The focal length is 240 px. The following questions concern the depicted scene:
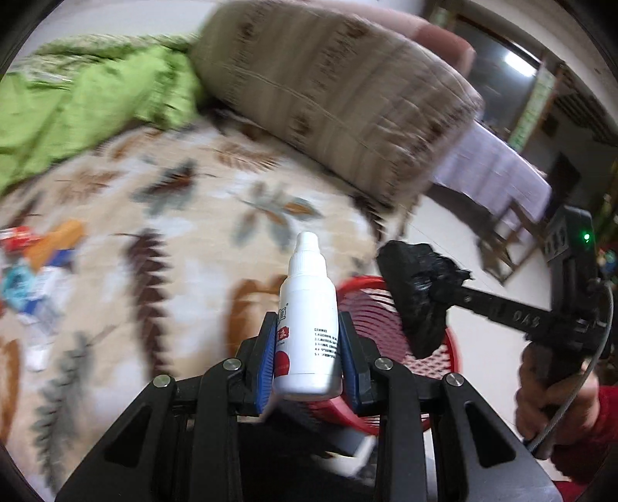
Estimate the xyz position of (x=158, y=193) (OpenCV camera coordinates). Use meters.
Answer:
(-0.240, -0.103, 0.316)

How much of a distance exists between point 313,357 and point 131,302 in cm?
21.4

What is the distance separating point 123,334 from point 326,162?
0.482 m

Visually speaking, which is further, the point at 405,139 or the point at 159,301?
the point at 405,139

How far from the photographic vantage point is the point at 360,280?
29.8 centimetres

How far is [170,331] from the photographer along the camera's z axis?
192 millimetres

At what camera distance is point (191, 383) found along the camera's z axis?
0.070 m

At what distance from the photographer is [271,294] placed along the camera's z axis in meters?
0.261

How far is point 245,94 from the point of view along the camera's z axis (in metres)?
0.502

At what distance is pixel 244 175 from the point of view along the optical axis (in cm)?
41.1

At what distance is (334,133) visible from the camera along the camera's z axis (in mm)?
429

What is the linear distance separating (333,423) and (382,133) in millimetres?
499

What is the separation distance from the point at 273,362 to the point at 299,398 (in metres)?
0.020

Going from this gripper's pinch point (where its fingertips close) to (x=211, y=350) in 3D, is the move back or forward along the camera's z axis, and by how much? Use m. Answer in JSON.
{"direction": "forward", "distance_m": 0.068}

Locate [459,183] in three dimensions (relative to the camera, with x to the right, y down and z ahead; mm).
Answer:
(1163, -566, 1488)

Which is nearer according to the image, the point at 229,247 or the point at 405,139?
the point at 229,247

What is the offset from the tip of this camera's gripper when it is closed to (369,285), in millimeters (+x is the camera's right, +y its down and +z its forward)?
(82, 3, 176)

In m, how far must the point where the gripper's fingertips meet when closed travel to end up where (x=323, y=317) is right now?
0.029

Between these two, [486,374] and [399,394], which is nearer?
[399,394]

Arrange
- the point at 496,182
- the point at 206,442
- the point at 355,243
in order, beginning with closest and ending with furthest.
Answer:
the point at 206,442
the point at 355,243
the point at 496,182

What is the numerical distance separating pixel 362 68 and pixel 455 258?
1.271 meters

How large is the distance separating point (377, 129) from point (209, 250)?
1.115ft

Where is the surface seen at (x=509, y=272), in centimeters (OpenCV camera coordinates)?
(159.4, 12.1, 137.8)

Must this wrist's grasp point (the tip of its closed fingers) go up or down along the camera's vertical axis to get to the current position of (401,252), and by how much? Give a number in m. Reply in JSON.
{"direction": "up", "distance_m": 0.039}

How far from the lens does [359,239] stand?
0.383 meters

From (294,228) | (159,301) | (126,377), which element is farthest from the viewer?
(294,228)

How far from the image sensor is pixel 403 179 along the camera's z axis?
0.385 meters
